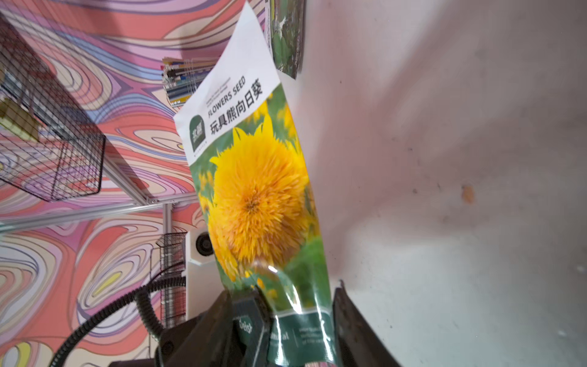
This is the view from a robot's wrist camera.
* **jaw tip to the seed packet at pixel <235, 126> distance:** 9 cm
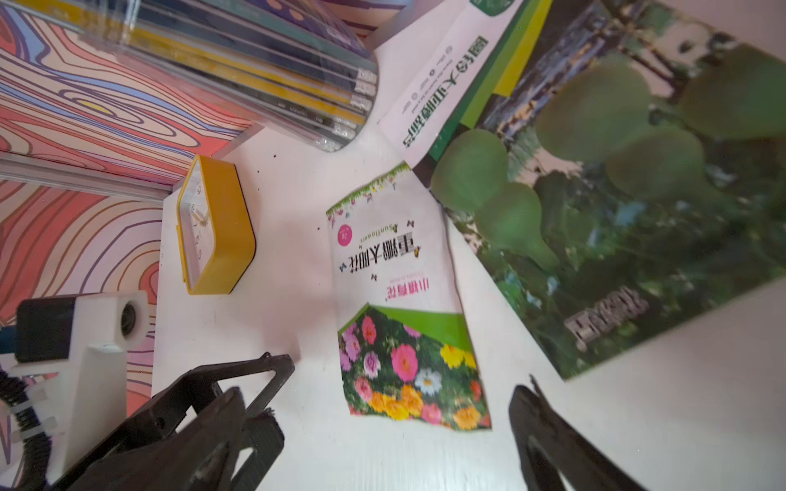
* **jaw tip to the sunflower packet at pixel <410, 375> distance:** 8 cm
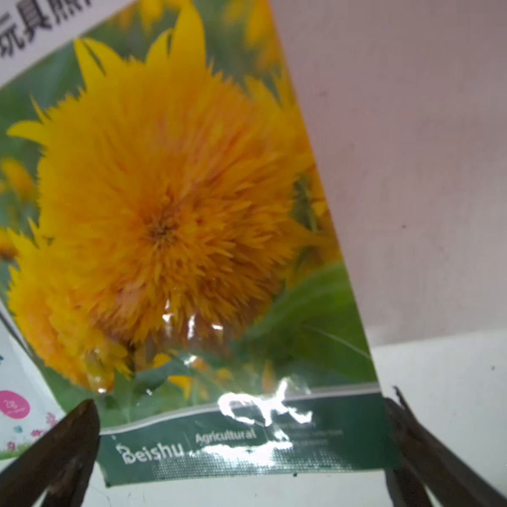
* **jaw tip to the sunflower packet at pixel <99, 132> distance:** 9 cm
